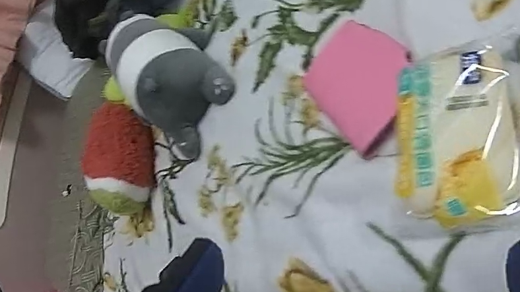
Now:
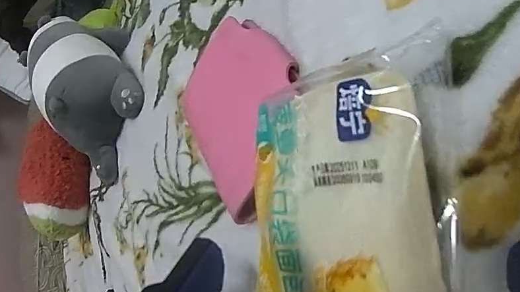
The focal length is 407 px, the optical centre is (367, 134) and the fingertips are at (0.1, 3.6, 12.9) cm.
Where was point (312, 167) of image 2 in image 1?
[445, 99]
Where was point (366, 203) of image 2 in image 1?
[478, 117]
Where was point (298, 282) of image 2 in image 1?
[429, 174]
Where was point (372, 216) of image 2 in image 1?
[482, 124]
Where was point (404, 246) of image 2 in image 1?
[501, 140]
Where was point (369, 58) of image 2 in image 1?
[470, 45]
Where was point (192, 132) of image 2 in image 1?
[312, 102]
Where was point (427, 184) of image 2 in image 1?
[510, 109]
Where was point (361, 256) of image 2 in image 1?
[475, 148]
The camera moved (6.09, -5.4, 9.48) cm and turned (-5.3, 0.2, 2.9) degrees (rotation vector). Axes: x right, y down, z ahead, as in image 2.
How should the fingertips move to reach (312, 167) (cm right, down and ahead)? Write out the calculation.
Match in image 1: (445, 99)
Lens distortion: small
Without the rotation = (445, 99) rotated by (5.3, -0.2, -2.9) degrees = (442, 57)
Disparity in x = 442 − 312 = 130 px
Pixels from centre = 442 − 367 = 75 px
Depth = (focal length × move right − pixels from centre × move ahead) ÷ disparity = (407 × 6.09 − 75 × 9.48) ÷ 130 = (2478.63 − 711) ÷ 130 = 1767.63 ÷ 130 = 13.6 cm
Right of the camera = (x − centre x) × depth ÷ focal length = (312 − 367) × 13.6 ÷ 407 = -1.8 cm
Down from the camera = (y − centre y) × depth ÷ focal length = (167 − 134) × 13.6 ÷ 407 = 1.1 cm
From the fingertips = (right, down, depth) − fingertips = (-1.8, 1.1, 13.6) − (0.1, 3.6, 12.9) = (-1.9, -2.5, 0.7) cm
Between the fingers? no
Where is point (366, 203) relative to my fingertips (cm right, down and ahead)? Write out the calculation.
Match in image 1: (478, 117)
Lens distortion: small
Without the rotation = (478, 117) rotated by (5.3, -0.2, -2.9) degrees = (475, 73)
Disparity in y = 73 − 203 = -130 px
Pixels from centre = 73 − 134 = -61 px
Depth = (focal length × move down − pixels from centre × move ahead) ÷ disparity = (407 × (-5.4) − (-61) × 9.48) ÷ (-130) = (-2197.8 − (-578.28)) ÷ (-130) = -1619.52 ÷ (-130) = 12.5 cm
Right of the camera = (x − centre x) × depth ÷ focal length = (366 − 367) × 12.5 ÷ 407 = 0.0 cm
Down from the camera = (y − centre y) × depth ÷ focal length = (203 − 134) × 12.5 ÷ 407 = 2.1 cm
From the fingertips = (right, down, depth) − fingertips = (0.0, 2.1, 12.5) − (0.1, 3.6, 12.9) = (-0.1, -1.5, -0.4) cm
Between the fingers? maybe
